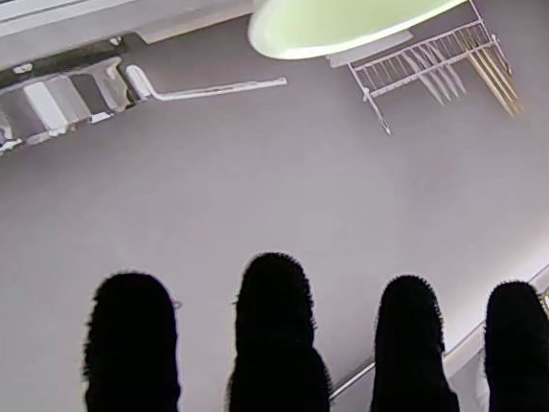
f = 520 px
1. Estimate the camera's range to the surface at 385,154. Give it in metres. Just the number.
0.517
2. Distance of the surface at 167,11 from the lens? Give it in metres. Just the number.
0.481
3. Estimate the distance between the camera and the surface at 47,140. Give it in metres. Just the number.
0.439
4. Let me know whether the surface at 43,324 is farther from the camera than 0.17 metres.
Yep.
5. what depth is the surface at 56,298 at
Give it in metres. Just the number.
0.419
6. depth from camera for the surface at 108,83
Give it in metres. Just the number.
0.458
7. Let me know the depth of the surface at 357,354. Give it in metres. Just the number.
0.470
